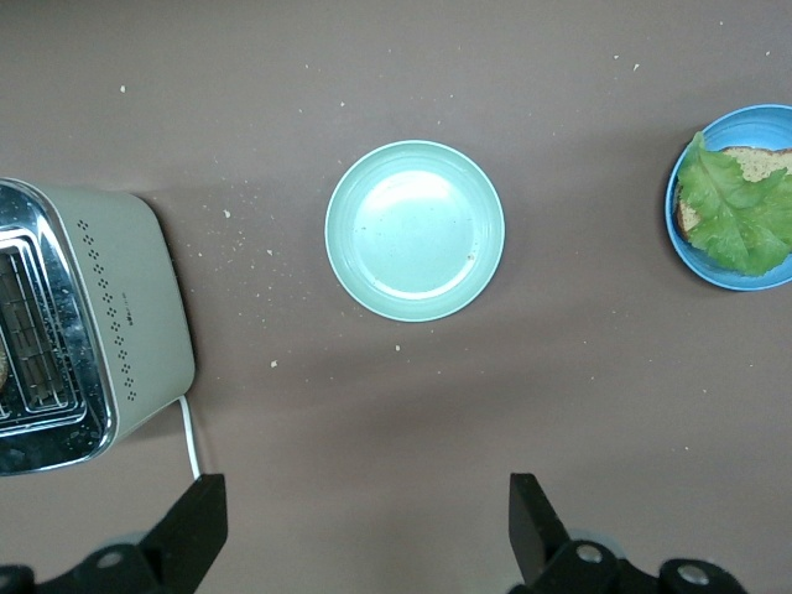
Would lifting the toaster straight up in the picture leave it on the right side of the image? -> no
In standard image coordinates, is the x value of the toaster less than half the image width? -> yes
